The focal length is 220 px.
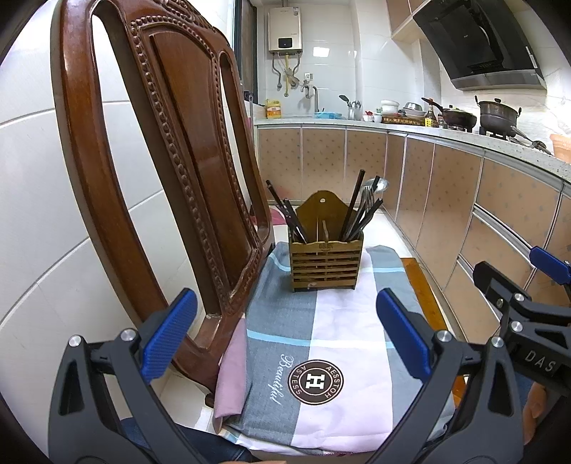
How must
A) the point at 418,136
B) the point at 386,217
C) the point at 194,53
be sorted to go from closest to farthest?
the point at 194,53 → the point at 418,136 → the point at 386,217

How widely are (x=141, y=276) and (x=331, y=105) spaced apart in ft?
7.826

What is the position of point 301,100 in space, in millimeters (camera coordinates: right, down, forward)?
(174, -1373, 2069)

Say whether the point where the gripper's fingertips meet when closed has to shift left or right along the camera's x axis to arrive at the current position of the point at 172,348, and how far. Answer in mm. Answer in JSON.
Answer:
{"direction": "left", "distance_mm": 49}

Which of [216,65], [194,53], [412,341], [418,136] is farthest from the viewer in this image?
[418,136]

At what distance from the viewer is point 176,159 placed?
0.755 ft

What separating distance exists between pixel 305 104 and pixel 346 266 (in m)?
2.166

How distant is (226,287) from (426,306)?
0.407 m

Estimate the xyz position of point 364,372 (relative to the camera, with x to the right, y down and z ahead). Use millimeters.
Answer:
(125, 227, 274)

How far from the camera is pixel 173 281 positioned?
776 millimetres

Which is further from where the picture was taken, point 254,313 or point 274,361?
point 254,313

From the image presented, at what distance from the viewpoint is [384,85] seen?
63.34 inches

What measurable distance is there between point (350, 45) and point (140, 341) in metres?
2.677

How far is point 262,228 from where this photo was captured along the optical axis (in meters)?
0.535

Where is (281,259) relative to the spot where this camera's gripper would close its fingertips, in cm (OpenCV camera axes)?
(-1.0, 4.9, 44.9)

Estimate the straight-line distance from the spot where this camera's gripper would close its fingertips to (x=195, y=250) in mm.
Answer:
181

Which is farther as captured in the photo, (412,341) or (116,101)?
(116,101)

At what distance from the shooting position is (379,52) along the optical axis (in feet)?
4.764

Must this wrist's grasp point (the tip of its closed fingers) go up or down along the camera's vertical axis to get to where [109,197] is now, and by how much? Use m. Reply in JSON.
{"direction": "up", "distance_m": 0.060}

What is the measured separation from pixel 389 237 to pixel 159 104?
63.21 inches

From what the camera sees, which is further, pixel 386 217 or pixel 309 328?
pixel 386 217

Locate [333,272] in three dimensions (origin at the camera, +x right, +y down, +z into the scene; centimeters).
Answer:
(10.0, 9.2, 44.4)

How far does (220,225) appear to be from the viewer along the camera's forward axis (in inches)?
12.82

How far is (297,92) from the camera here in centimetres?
202.9

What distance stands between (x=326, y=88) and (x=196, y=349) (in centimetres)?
243.9

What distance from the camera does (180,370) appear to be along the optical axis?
192 mm

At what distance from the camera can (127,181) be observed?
0.516 m
